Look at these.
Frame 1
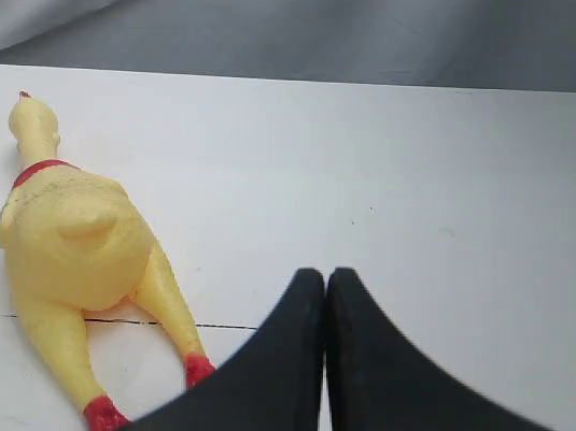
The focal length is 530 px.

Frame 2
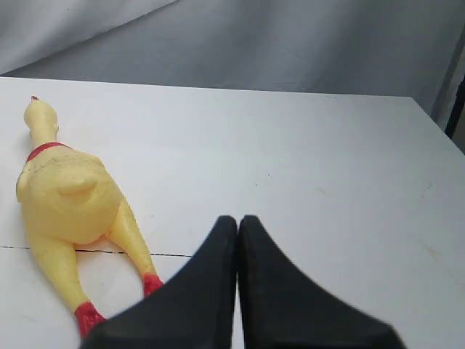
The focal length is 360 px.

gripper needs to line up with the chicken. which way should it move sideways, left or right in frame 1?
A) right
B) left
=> B
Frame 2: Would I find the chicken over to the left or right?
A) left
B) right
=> A
